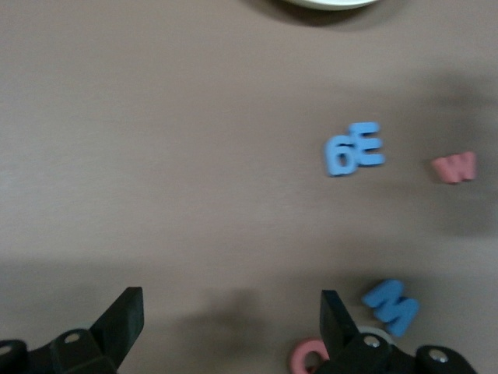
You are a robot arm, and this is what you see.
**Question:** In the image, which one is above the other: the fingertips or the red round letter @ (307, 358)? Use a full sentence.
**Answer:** In the image, the fingertips are above the red round letter @ (307, 358).

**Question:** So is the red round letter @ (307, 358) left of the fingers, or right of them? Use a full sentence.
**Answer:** Relative to my fingers, the red round letter @ (307, 358) is on my right.

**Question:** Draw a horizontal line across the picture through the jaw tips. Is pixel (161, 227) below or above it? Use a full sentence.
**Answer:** In the picture, pixel (161, 227) is above the jaw tips.

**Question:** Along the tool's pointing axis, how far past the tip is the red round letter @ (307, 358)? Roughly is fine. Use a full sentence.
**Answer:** Looking down the gripper's axis, the fingertips are behind the red round letter @ (307, 358) by 6 centimetres.

